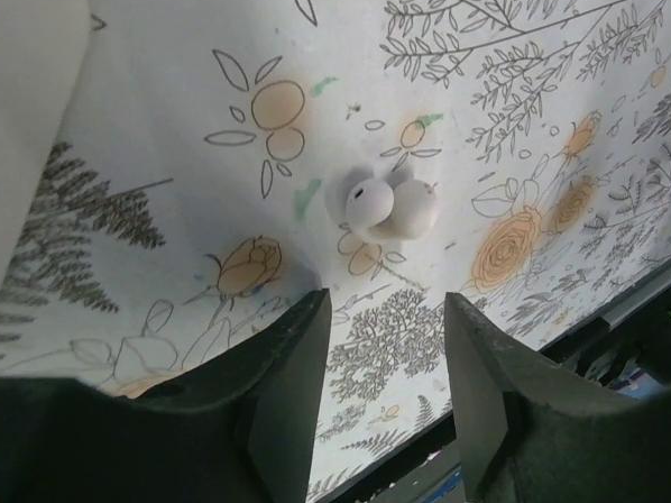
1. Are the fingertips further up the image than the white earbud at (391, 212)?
no
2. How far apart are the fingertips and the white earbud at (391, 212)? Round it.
3 centimetres
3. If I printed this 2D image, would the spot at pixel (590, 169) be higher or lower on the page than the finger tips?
higher
